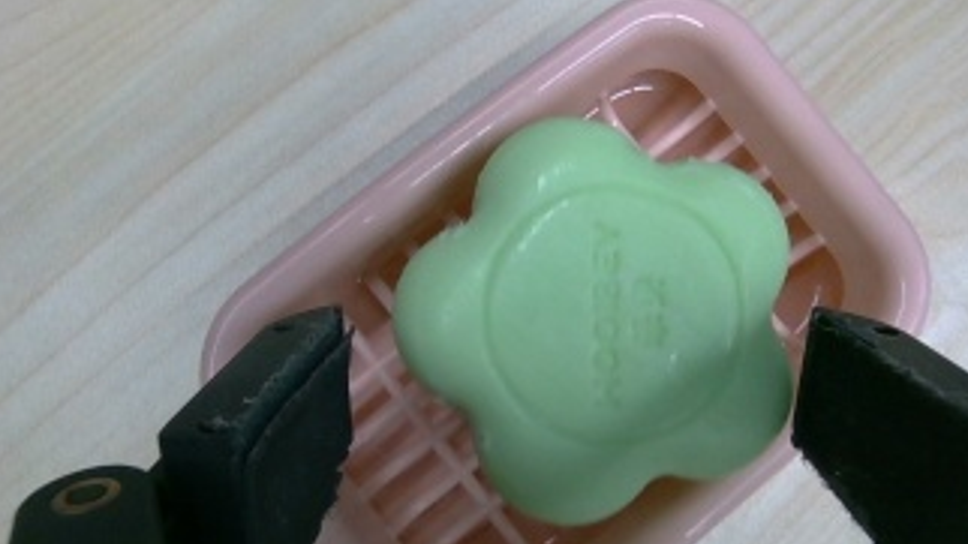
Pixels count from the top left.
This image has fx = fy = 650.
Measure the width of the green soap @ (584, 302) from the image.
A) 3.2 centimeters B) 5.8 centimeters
B)
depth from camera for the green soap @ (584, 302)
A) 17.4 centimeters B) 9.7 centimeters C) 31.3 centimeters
B)
